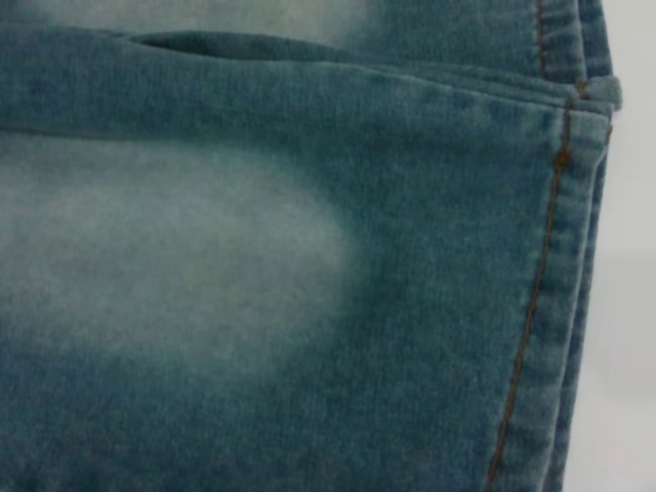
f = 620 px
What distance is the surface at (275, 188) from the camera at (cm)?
Roughly 24.9 centimeters.
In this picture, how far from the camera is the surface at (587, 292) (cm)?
Roughly 22.6 centimeters.
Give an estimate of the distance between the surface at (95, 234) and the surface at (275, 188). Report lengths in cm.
Roughly 7.5 centimeters.
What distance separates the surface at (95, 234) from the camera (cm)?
Roughly 25.2 centimeters.
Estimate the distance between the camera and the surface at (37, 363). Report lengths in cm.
Roughly 23.4 centimeters.
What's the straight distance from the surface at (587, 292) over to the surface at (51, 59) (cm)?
Roughly 22.3 centimeters.
